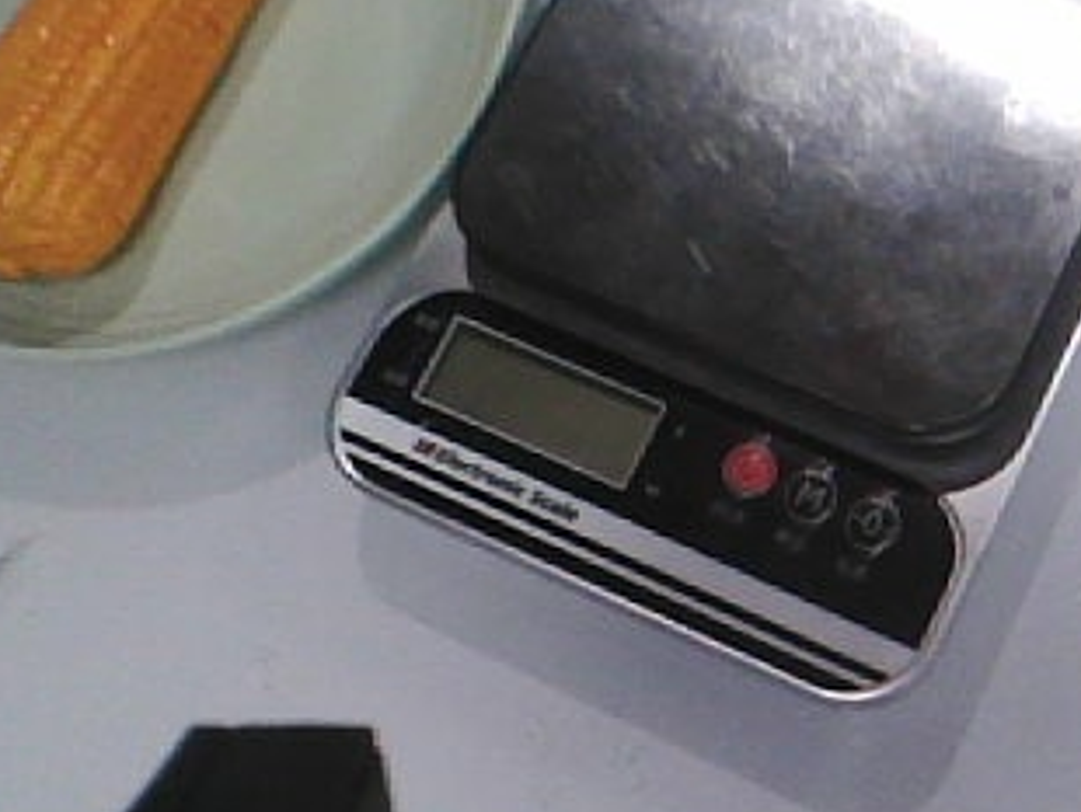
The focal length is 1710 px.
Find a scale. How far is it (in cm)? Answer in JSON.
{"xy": [810, 158], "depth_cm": 37.9}
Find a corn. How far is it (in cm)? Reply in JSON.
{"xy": [67, 130], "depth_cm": 39.5}
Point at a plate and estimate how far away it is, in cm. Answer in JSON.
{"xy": [336, 116], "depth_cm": 43.2}
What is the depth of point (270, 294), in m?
0.408
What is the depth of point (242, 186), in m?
0.428
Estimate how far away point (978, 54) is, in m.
0.384
